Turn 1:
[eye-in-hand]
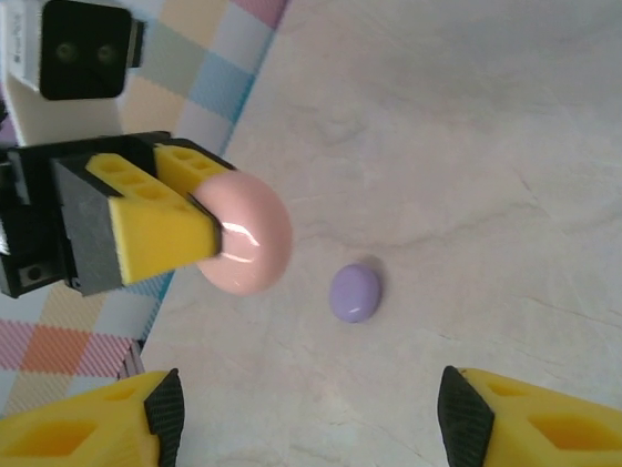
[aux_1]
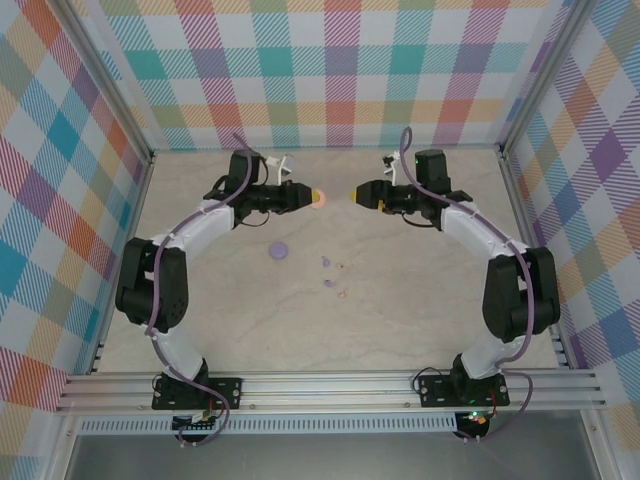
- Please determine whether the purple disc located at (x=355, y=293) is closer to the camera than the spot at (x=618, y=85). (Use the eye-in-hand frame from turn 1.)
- No
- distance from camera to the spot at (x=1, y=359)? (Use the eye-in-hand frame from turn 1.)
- 68.7 cm
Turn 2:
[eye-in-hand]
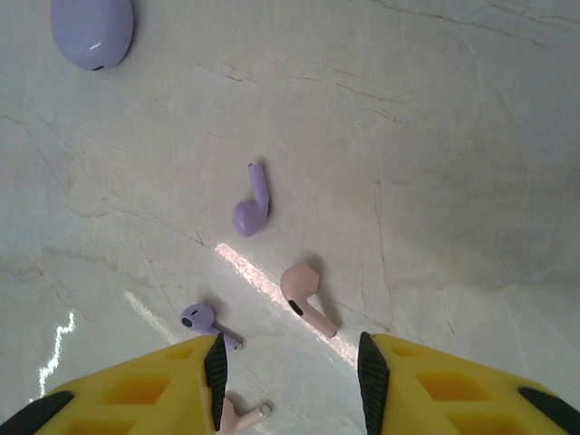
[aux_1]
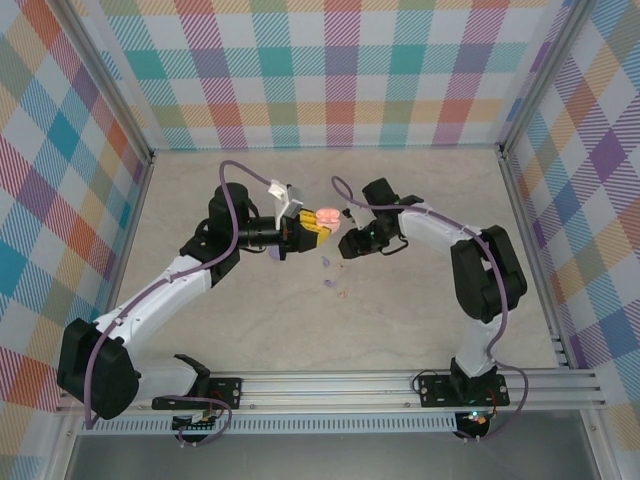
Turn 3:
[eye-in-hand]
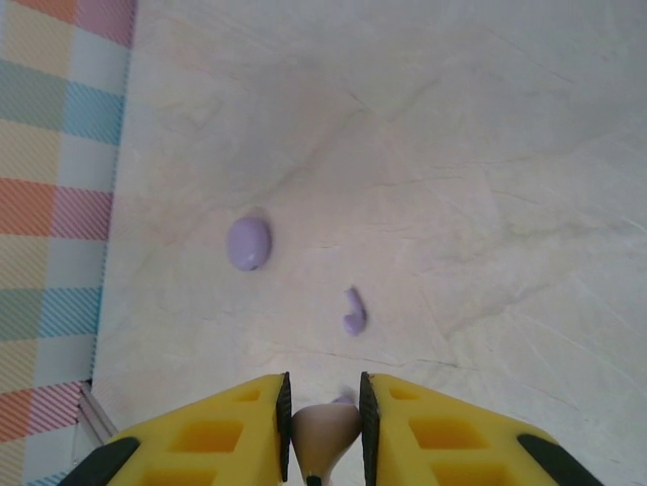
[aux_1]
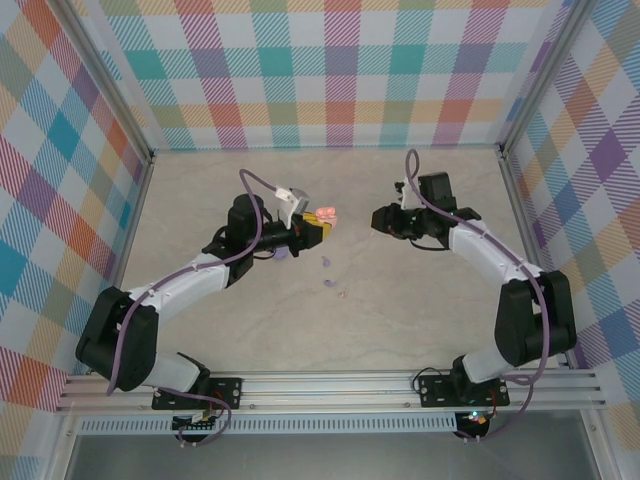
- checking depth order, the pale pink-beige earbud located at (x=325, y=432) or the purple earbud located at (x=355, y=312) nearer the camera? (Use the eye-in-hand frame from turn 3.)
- The pale pink-beige earbud
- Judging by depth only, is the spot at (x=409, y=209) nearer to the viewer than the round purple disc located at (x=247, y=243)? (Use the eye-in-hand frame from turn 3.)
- Yes
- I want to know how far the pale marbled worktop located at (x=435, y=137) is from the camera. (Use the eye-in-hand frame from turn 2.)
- 12.6 cm
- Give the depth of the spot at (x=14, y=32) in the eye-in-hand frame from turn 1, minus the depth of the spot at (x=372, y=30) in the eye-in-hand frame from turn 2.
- 3.5 cm
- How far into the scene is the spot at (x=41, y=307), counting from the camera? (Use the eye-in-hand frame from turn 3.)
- 66.5 cm
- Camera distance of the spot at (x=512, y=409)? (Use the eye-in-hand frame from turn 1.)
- 7.0 cm
